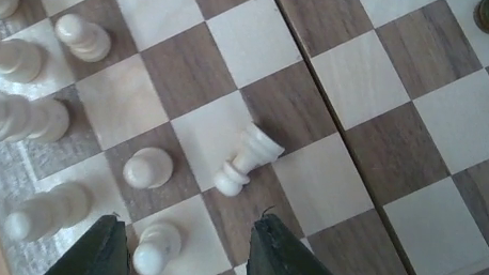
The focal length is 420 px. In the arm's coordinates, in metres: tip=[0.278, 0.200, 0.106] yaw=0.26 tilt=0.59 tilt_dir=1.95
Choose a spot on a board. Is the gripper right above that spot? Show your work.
Board: pixel (205, 59)
Spot straight below the gripper: (202, 199)
Gap right in the image ≈ 0.002 m
Gap up in the image ≈ 0.054 m
Image right, in the arm's axes = (cos(yaw), sin(yaw)) = (cos(0.26), sin(0.26)) = (0.966, 0.257)
Image up, in the arm's axes = (-sin(yaw), cos(yaw)) = (-0.257, 0.966)
Move = gap right * image right + gap up * image up = 0.002 * (0.966, 0.257) + 0.054 * (-0.257, 0.966) = (-0.012, 0.053) m
New position = tip + move = (0.278, 0.200) + (-0.012, 0.053) = (0.266, 0.253) m
Distance to move = sqrt((-0.012)^2 + 0.053^2) = 0.054 m
Lined up (within 0.02 m)? 0.054 >= 0.02, so no
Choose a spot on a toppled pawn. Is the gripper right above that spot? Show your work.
Toppled pawn: pixel (257, 150)
Spot straight below the gripper: (202, 199)
Gap right in the image ≈ 0.021 m
Gap up in the image ≈ 0.019 m
Image right, in the arm's axes = (cos(yaw), sin(yaw)) = (cos(0.26), sin(0.26)) = (0.966, 0.257)
Image up, in the arm's axes = (-sin(yaw), cos(yaw)) = (-0.257, 0.966)
Move = gap right * image right + gap up * image up = 0.021 * (0.966, 0.257) + 0.019 * (-0.257, 0.966) = (0.015, 0.024) m
New position = tip + move = (0.278, 0.200) + (0.015, 0.024) = (0.293, 0.224) m
Distance to move = sqrt(0.015^2 + 0.024^2) = 0.028 m
Lined up (within 0.02 m)? 0.028 >= 0.02, so no
